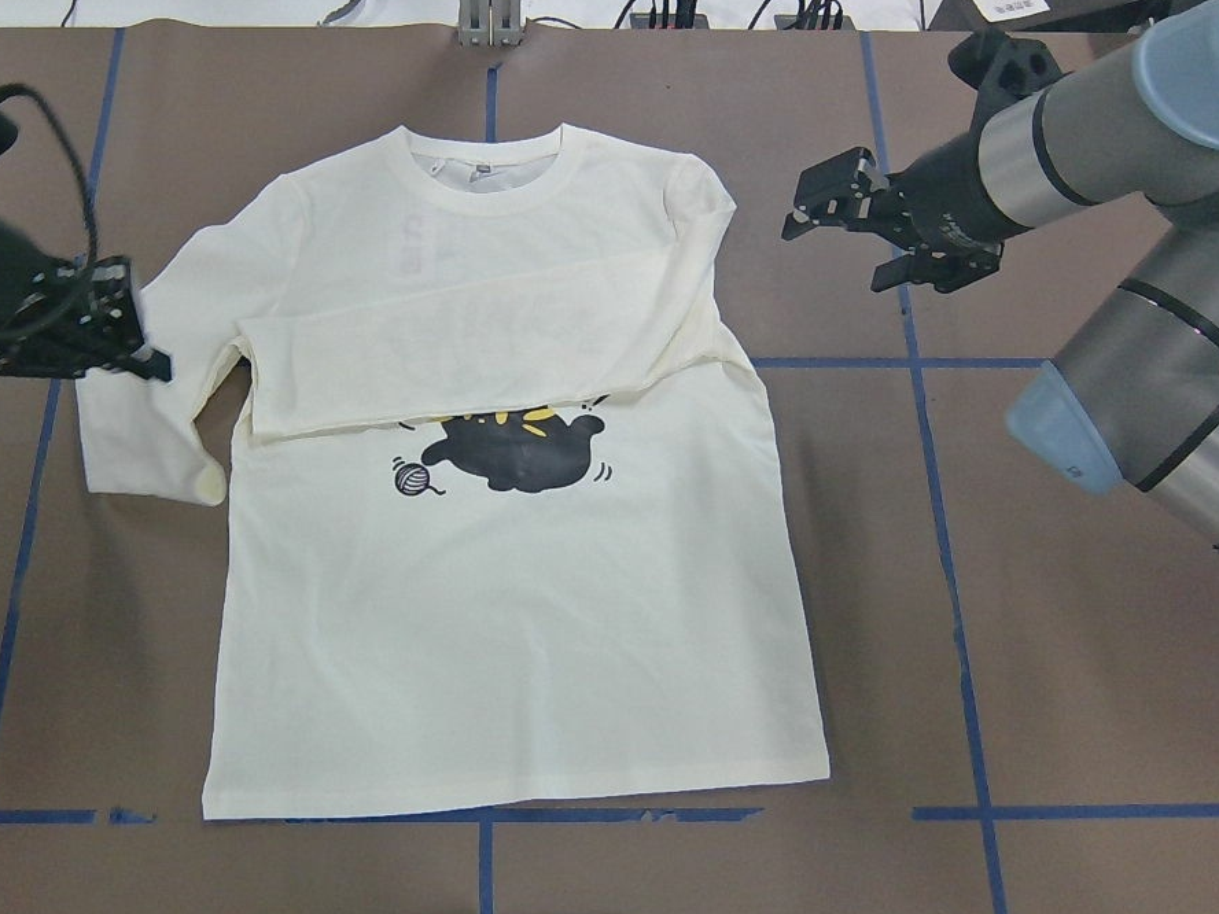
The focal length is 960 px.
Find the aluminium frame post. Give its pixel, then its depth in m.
(489, 14), 0.992 m
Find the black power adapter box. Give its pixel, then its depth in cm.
(1031, 7), 110.9 cm
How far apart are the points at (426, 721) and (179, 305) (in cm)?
46.0
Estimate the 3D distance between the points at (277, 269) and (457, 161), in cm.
21.4
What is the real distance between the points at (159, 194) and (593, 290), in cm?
44.5
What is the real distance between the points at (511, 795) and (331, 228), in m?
0.558
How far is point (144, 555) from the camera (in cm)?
82.7
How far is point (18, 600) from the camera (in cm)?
81.9
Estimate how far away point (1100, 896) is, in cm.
74.1
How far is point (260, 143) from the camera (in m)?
0.982
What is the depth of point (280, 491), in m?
0.850
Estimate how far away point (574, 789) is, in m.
0.762
